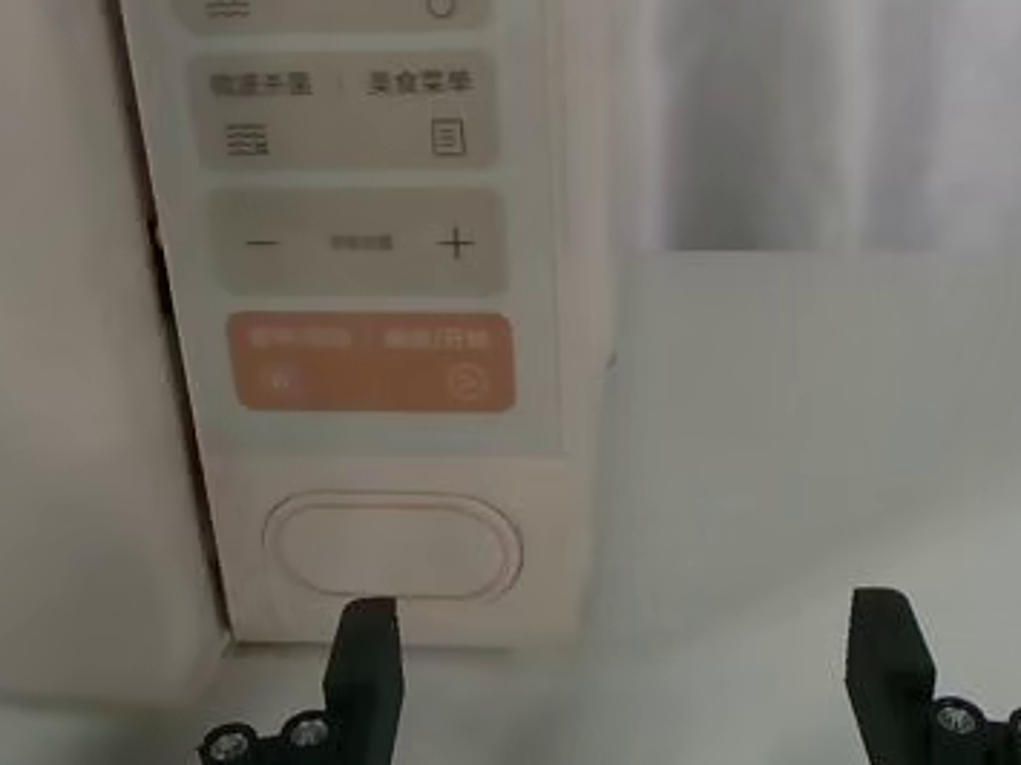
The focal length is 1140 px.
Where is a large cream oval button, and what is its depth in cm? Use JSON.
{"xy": [337, 544], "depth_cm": 25.0}
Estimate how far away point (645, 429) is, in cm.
36.8
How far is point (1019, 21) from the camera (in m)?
0.537
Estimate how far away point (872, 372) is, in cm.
40.0
